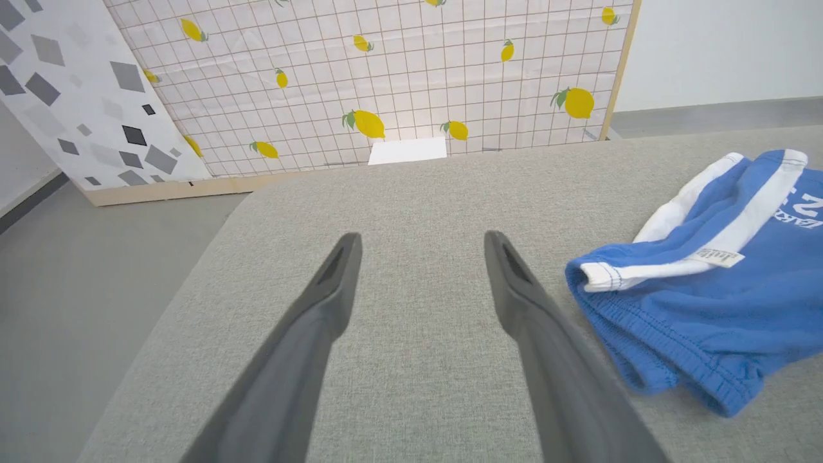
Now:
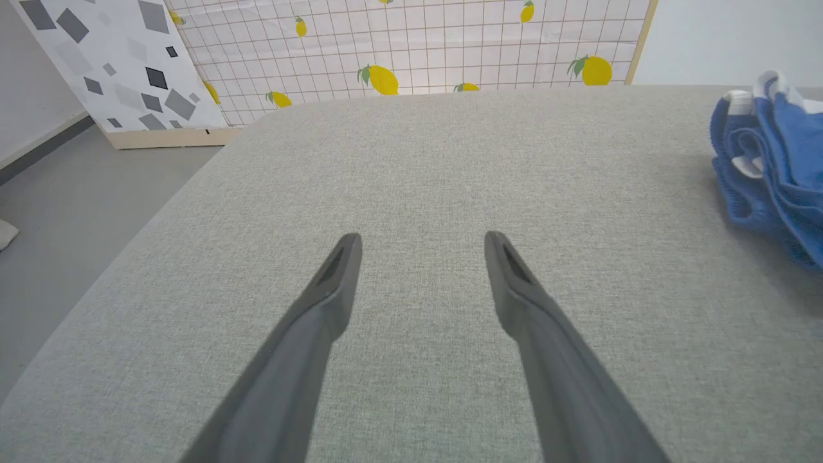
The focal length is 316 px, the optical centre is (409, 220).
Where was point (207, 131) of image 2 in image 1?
[190, 183]
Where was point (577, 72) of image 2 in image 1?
[560, 104]
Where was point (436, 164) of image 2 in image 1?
[449, 269]
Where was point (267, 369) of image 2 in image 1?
on the gripper
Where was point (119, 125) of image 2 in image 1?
[98, 182]
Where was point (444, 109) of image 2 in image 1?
[445, 189]
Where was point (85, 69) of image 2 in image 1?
[59, 131]
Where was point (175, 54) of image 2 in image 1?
[152, 111]
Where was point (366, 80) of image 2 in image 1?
[352, 124]
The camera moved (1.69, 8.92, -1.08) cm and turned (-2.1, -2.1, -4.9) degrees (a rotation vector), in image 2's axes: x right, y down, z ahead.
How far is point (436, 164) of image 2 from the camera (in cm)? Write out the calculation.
In image 1: (449, 269)
Lens distortion: small
Without the rotation = (449, 269) rotated by (2.1, 2.1, 4.9) degrees = (457, 261)
Disparity in y = 261 − 164 = 97 px
Pixels from centre = 261 − 220 = 41 px
Depth = (focal length × move down − pixels from centre × move ahead) / disparity = (316 × 8.92 − 41 × (-1.08)) / 97 = (2818.72 − (-44.28)) / 97 = 2863 / 97 = 29.5 cm
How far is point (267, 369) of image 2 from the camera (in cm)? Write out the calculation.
In image 1: it moves with the camera, so can't triangulate
Depth by eye ≈ 6.1 cm
